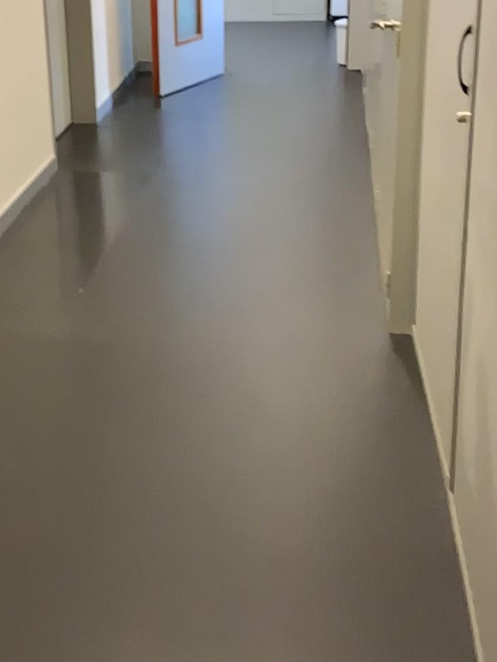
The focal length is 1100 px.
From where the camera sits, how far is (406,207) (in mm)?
3716

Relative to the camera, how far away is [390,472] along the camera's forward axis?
2900 millimetres

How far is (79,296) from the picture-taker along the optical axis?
3.99 metres

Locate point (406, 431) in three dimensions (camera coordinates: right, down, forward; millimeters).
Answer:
(433, 274, 3102)

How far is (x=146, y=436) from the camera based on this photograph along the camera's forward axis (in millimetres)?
3083

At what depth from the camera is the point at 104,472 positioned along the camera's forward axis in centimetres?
291

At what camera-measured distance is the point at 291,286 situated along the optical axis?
13.4 ft

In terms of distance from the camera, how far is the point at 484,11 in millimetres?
1673

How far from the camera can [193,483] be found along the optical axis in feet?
9.39

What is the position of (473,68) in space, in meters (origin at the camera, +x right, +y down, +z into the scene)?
(0.47, -0.55, 2.28)

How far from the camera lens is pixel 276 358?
3534 mm
